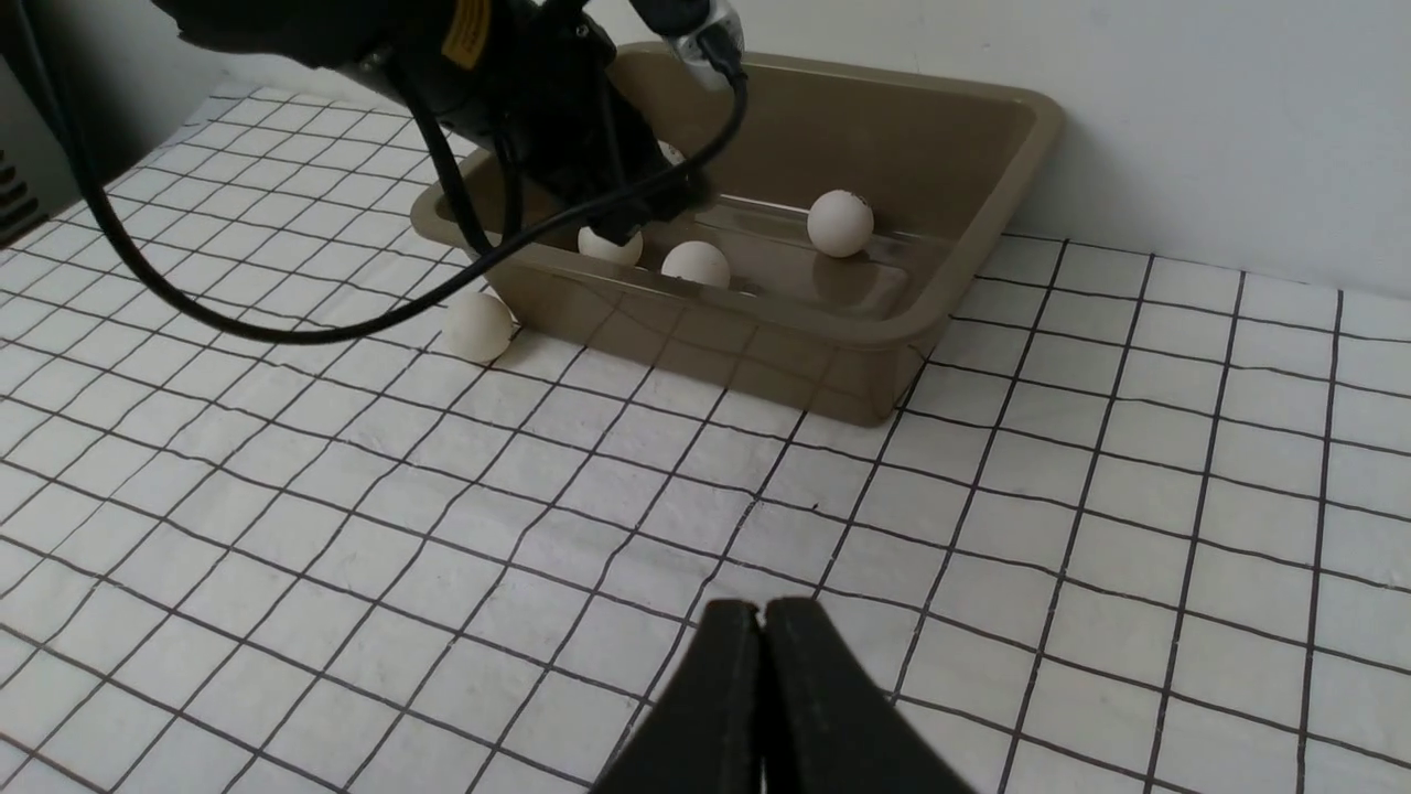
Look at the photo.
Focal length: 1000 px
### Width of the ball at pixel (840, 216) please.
Approx. 0.040 meters.

